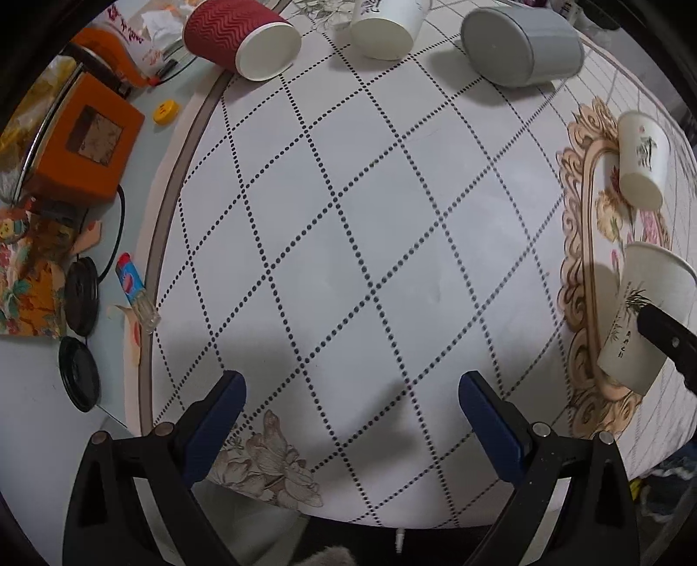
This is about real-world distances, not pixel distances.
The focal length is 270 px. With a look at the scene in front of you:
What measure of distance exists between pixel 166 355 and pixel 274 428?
0.11 meters

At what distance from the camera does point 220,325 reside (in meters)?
0.17

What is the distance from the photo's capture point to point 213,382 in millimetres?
170

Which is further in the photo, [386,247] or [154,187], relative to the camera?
[154,187]

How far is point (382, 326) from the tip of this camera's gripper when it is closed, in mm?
39

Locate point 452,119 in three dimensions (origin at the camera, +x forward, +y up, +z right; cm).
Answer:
(16.0, 13.3, 7.7)

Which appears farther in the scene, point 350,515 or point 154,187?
point 154,187

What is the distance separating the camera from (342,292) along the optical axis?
0.536ft

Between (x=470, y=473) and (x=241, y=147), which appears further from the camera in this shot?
(x=241, y=147)

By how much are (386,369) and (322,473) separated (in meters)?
0.09

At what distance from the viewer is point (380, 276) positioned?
0.16 m

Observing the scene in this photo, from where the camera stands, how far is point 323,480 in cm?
16.0

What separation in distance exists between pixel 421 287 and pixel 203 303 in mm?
150

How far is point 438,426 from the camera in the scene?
6.09 inches

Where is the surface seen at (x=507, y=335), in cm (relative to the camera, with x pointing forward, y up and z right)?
(15.3, -2.6, 10.2)

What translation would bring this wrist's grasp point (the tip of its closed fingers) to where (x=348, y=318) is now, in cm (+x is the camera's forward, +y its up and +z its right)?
(3.2, 2.1, -0.1)

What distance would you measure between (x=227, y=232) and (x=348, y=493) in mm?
209

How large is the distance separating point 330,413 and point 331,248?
0.11 metres

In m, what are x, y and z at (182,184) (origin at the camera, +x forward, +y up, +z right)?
(0.178, 0.093, -0.142)

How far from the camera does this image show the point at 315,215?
167mm

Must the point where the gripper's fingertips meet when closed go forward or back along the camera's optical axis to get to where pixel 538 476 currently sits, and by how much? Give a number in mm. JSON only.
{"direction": "back", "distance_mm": 86}

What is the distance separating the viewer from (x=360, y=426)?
0.523ft

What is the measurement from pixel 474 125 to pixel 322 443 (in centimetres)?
25.7

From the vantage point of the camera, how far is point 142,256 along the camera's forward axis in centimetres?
18.1

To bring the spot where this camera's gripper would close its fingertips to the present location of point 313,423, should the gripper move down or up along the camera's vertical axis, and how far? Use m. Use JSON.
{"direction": "down", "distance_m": 0.050}
